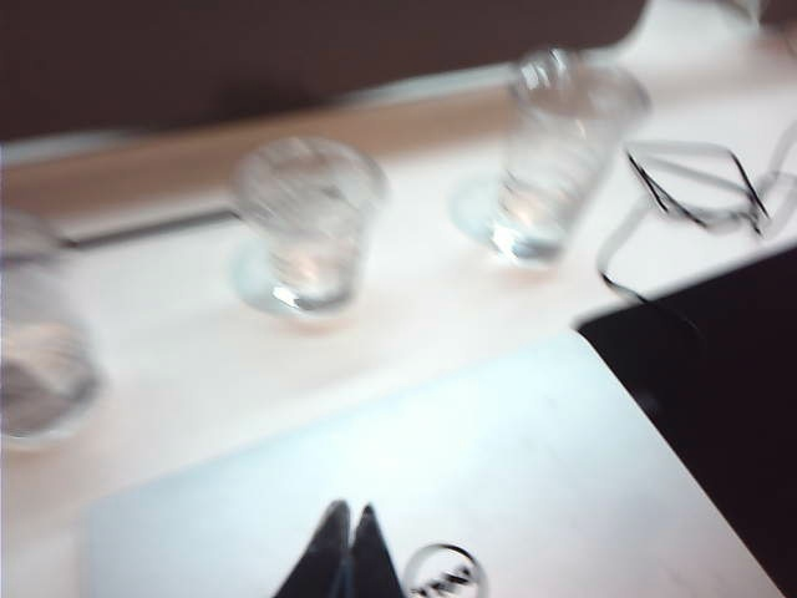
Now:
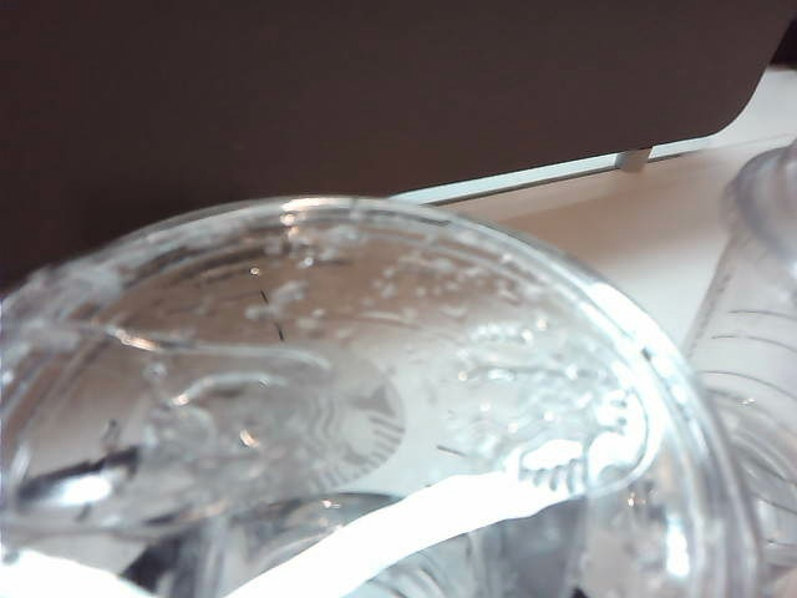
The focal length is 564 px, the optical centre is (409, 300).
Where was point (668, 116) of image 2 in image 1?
[574, 32]
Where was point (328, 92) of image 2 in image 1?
[349, 18]
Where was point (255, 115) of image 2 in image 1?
[309, 32]
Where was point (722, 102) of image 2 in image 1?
[615, 22]
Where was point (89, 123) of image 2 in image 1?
[225, 37]
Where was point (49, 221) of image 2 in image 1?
[199, 91]
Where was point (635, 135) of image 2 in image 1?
[551, 44]
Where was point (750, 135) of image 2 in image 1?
[652, 45]
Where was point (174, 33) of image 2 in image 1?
out of view
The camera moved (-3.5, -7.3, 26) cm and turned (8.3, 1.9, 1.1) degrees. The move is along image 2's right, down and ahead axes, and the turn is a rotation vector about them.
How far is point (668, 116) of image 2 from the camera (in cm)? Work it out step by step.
Same point in image 1: (574, 32)
Lens distortion: small
Without the rotation = (574, 32) rotated by (-8.3, -1.9, -1.1) degrees = (541, 125)
Parallax in x = 541 - 668 = -127 px
Pixels from centre = 541 - 409 = 132 px
Depth = (focal length × move right - pixels from centre × move ahead) / parallax = (564 × (-3.5) - 132 × 26) / (-127) = (-1974 - 3432) / (-127) = -5406 / (-127) = 42.6 cm
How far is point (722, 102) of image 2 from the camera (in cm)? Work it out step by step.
Same point in image 1: (615, 22)
Lens distortion: small
Without the rotation = (615, 22) rotated by (-8.3, -1.9, -1.1) degrees = (579, 116)
Parallax in x = 579 - 722 = -143 px
Pixels from centre = 579 - 409 = 170 px
Depth = (focal length × move right - pixels from centre × move ahead) / parallax = (564 × (-3.5) - 170 × 26) / (-143) = (-1974 - 4420) / (-143) = -6394 / (-143) = 44.7 cm
